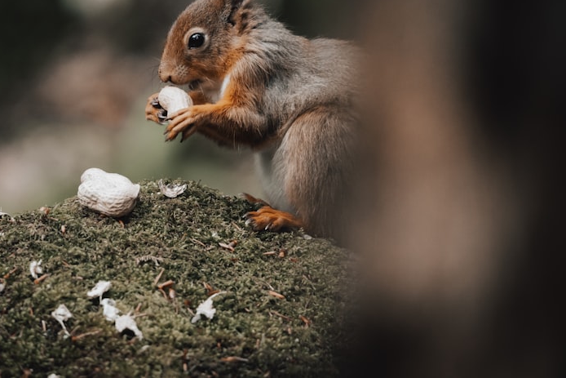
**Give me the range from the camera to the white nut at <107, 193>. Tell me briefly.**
The camera is separated from the white nut at <107, 193> by 20.4 inches.

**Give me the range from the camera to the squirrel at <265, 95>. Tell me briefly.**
The camera is separated from the squirrel at <265, 95> by 22.1 inches.

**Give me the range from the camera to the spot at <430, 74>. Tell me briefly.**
The camera is separated from the spot at <430, 74> by 13.3 inches.

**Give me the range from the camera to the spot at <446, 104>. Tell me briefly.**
The camera is separated from the spot at <446, 104> by 13.3 inches.

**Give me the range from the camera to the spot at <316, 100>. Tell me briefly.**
The camera is separated from the spot at <316, 100> by 22.0 inches.

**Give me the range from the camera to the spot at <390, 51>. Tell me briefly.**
The camera is separated from the spot at <390, 51> by 13.6 inches.

